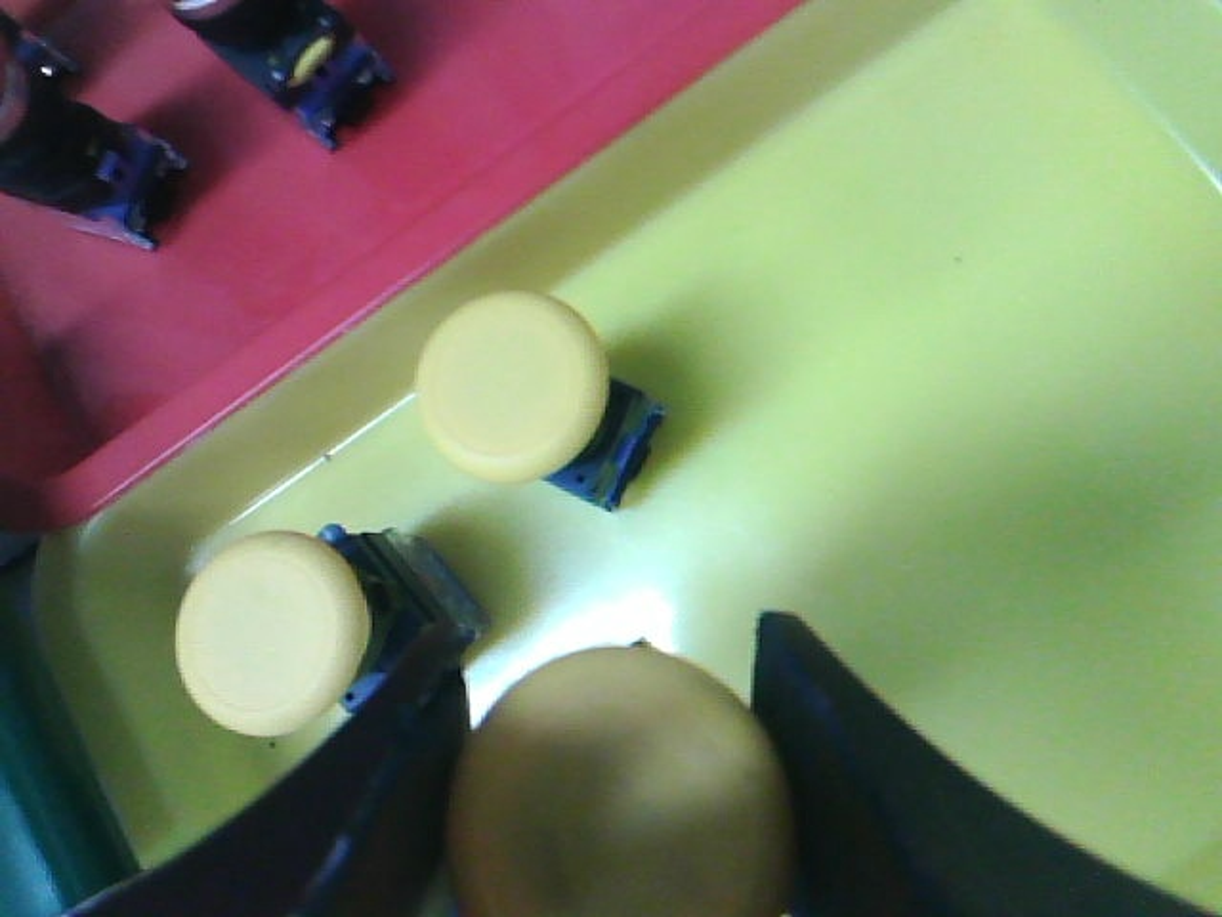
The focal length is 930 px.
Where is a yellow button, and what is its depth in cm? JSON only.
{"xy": [510, 377], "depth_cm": 17.7}
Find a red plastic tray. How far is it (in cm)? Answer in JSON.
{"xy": [134, 348], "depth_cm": 28.1}
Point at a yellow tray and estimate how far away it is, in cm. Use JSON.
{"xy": [905, 262], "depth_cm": 24.2}
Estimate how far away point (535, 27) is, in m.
0.274
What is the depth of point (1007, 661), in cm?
22.1
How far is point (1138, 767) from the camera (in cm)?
21.1
